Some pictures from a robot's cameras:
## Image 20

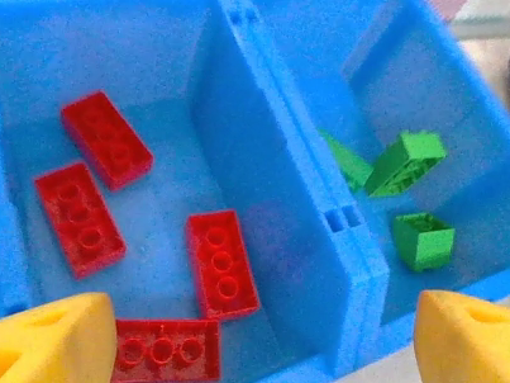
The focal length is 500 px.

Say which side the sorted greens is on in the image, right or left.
right
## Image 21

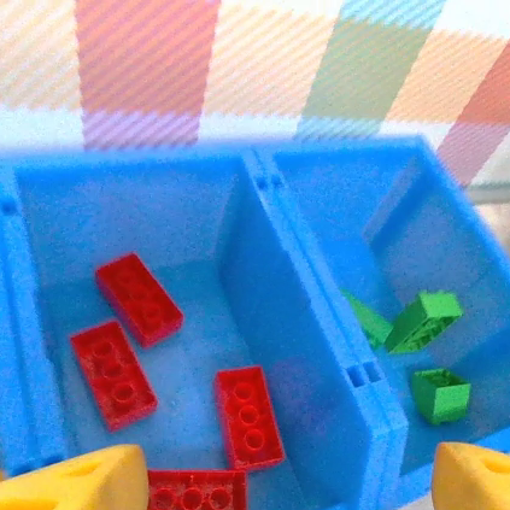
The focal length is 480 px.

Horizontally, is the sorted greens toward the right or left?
right
